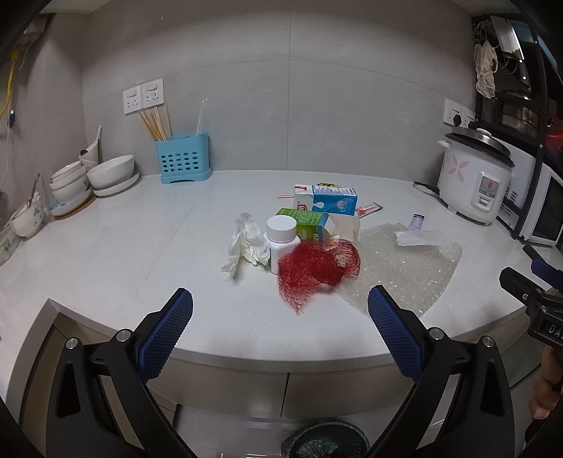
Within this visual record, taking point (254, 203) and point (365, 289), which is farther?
point (254, 203)

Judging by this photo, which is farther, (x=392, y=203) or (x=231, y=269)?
(x=392, y=203)

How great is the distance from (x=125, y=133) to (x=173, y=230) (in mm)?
515

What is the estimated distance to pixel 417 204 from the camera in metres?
0.485

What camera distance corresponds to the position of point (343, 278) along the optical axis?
0.279m

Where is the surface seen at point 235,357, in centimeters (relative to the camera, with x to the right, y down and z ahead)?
(-4.4, 12.6, 18.8)

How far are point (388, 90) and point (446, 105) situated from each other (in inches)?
9.08

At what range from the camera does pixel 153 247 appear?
0.330m

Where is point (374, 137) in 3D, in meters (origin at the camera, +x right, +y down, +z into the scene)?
(0.285, -0.282, 0.566)

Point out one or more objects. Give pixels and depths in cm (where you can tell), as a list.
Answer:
- green carton (305, 222): 29.5 cm
- white pill bottle (280, 240): 26.4 cm
- blue milk carton (328, 199): 35.7 cm
- blue utensil holder (183, 160): 54.7 cm
- red mesh net (318, 269)
- bubble wrap sheet (401, 271): 28.5 cm

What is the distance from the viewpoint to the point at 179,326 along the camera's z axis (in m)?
0.090

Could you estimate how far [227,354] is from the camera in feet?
0.618

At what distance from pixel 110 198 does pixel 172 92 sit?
375 mm

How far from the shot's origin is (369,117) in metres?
0.532

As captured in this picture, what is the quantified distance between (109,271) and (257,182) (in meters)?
0.415

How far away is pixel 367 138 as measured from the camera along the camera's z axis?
569 mm

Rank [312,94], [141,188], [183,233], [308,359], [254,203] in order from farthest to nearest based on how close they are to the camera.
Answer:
[141,188]
[312,94]
[254,203]
[183,233]
[308,359]

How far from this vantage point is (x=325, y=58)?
44.5 centimetres
